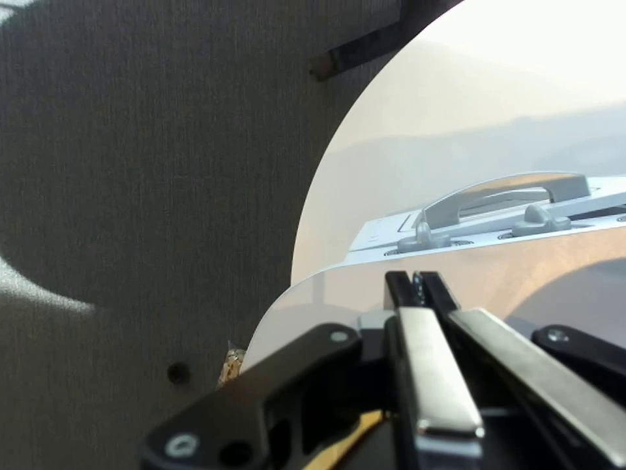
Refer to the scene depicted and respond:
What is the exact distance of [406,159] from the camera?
0.695 metres

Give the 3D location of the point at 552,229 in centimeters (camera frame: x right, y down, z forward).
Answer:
(14.4, -0.3, 28.3)

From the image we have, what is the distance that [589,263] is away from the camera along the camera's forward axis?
9.88 inches

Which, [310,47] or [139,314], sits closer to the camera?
[310,47]

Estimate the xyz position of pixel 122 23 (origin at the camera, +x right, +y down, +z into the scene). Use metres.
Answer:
(-0.568, -0.632, 1.453)

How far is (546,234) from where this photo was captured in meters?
0.257

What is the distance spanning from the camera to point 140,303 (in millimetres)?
1541

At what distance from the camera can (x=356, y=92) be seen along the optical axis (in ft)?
4.501

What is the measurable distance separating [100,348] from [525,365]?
1.685 m

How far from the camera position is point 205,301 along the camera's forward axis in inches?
59.57

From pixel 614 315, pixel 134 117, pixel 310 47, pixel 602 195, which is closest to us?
pixel 614 315

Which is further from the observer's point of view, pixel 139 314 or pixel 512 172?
pixel 139 314

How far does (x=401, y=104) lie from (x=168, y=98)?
98.0 centimetres

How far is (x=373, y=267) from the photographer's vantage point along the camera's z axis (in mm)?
268

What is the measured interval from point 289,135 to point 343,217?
0.757 metres

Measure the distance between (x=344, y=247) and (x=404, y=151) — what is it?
167 mm

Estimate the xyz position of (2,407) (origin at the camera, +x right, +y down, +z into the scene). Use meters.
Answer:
(-1.038, 0.579, 1.639)

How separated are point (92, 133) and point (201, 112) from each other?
355 mm

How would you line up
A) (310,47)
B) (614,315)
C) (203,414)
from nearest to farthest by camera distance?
1. (203,414)
2. (614,315)
3. (310,47)

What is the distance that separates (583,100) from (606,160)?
0.089 m

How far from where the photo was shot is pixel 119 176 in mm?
1508

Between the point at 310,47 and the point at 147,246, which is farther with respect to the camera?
the point at 147,246

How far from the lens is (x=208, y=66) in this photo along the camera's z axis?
1431mm
